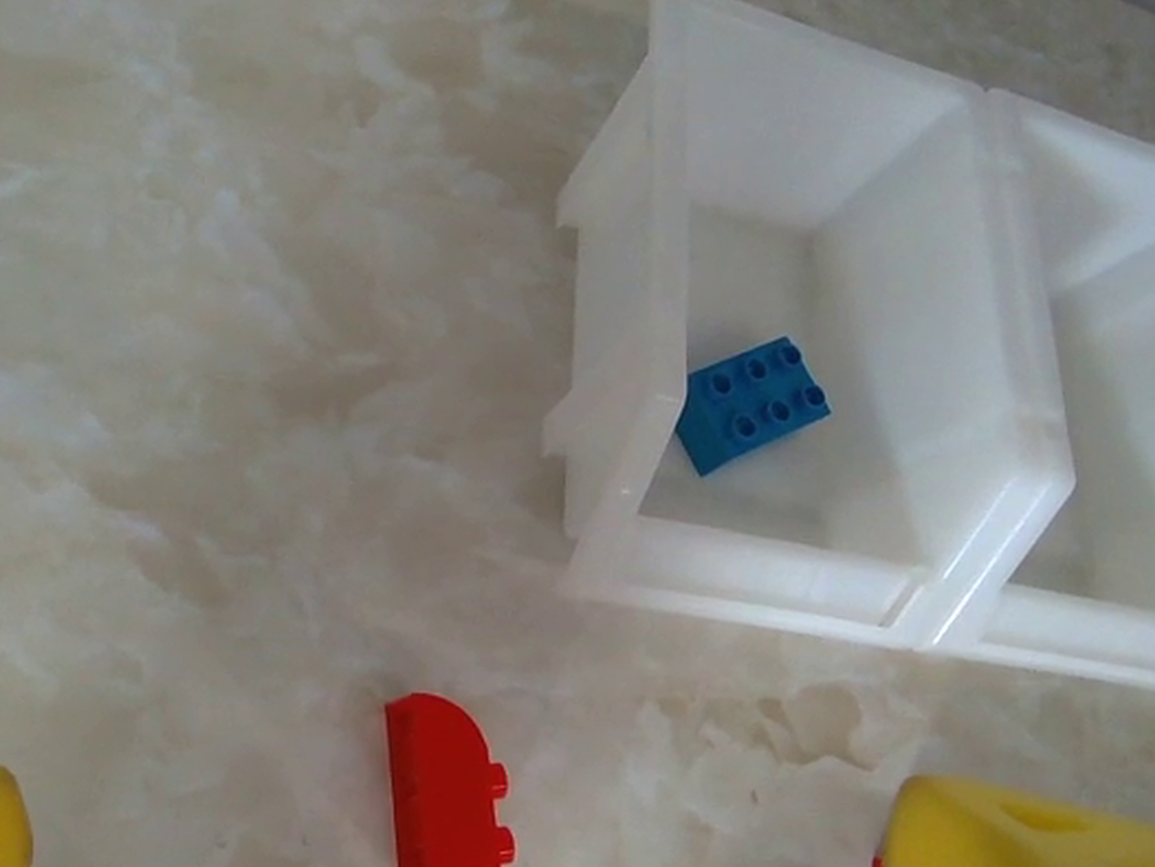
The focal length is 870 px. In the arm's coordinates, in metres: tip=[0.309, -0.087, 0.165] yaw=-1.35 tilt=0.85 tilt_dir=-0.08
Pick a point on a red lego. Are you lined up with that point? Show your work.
Red lego: at (447, 784)
Going straight down, the gripper lands at: (275, 813)
Error right in the picture: about 0.037 m
Error up in the picture: about 0.007 m
Picture right, in the arm's axes = (cos(yaw), sin(yaw)) = (cos(-1.35), sin(-1.35)) = (0.219, -0.976)
Picture up, in the arm's axes = (-sin(yaw), cos(yaw)) = (0.976, 0.219)
Move = error right * picture right + error up * picture up = 0.037 * (0.219, -0.976) + 0.007 * (0.976, 0.219) = (0.015, -0.035) m
Target = tip + move = (0.309, -0.087) + (0.015, -0.035) = (0.324, -0.122) m
Length of the move = sqrt(0.015^2 + (-0.035)^2) = 0.038 m
Lined up (within 0.02 m)? 0.038 >= 0.02, so no
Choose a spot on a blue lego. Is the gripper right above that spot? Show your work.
Blue lego: at (760, 394)
Going straight down, the gripper lands at: (275, 813)
Error right in the picture: about 0.148 m
Error up in the picture: about 0.133 m
Picture right, in the arm's axes = (cos(yaw), sin(yaw)) = (cos(-1.35), sin(-1.35)) = (0.219, -0.976)
Picture up, in the arm's axes = (-sin(yaw), cos(yaw)) = (0.976, 0.219)
Move = error right * picture right + error up * picture up = 0.148 * (0.219, -0.976) + 0.133 * (0.976, 0.219) = (0.162, -0.115) m
Target = tip + move = (0.309, -0.087) + (0.162, -0.115) = (0.471, -0.202) m
Length of the move = sqrt(0.162^2 + (-0.115)^2) = 0.199 m
Lined up (within 0.02 m)? 0.199 >= 0.02, so no
